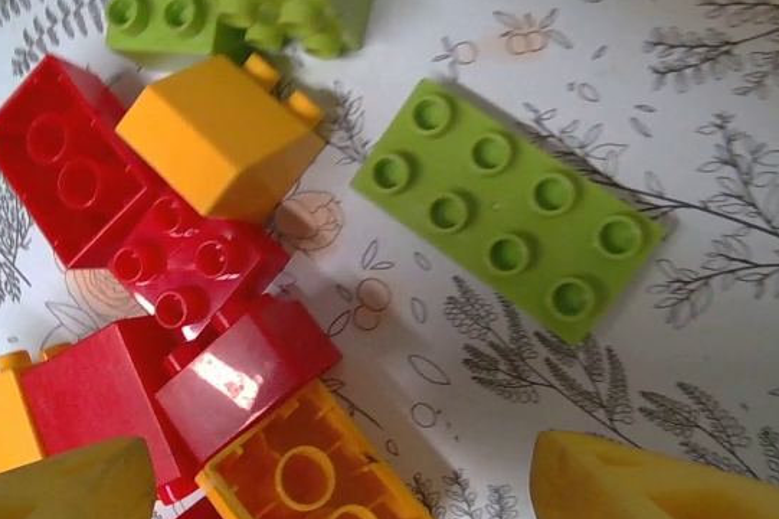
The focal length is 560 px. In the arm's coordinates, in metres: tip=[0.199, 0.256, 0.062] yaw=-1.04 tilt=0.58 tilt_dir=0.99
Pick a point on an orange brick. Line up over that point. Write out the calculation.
Orange brick: pixel (324, 513)
Where the gripper would land: (396, 401)
Offset right in the image ~ -0.013 m
Offset up in the image ~ -0.020 m
Image right, in the arm's axes = (cos(yaw), sin(yaw)) = (cos(-1.04), sin(-1.04)) = (0.506, -0.862)
Image up, in the arm's axes = (-sin(yaw), cos(yaw)) = (0.862, 0.506)
Move = offset right * image right + offset up * image up = -0.013 * (0.506, -0.862) + (-0.020) * (0.862, 0.506) = (-0.024, 0.001) m
Goal = tip + move = (0.199, 0.256) + (-0.024, 0.001) = (0.175, 0.257) m
Distance to move = sqrt((-0.024)**2 + 0.001**2) = 0.024 m
Already lined up (within 0.02 m)? 0.024 >= 0.02, so no
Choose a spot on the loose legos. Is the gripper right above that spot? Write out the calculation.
Loose legos: pixel (180, 261)
Where the gripper would land: (396, 401)
Offset right in the image ~ -0.049 m
Offset up in the image ~ 0.036 m
Image right, in the arm's axes = (cos(yaw), sin(yaw)) = (cos(-1.04), sin(-1.04)) = (0.506, -0.862)
Image up, in the arm's axes = (-sin(yaw), cos(yaw)) = (0.862, 0.506)
Move = offset right * image right + offset up * image up = -0.049 * (0.506, -0.862) + 0.036 * (0.862, 0.506) = (0.006, 0.060) m
Goal = tip + move = (0.199, 0.256) + (0.006, 0.060) = (0.205, 0.316) m
Distance to move = sqrt(0.006**2 + 0.060**2) = 0.060 m
Lined up (within 0.02 m)? 0.060 >= 0.02, so no
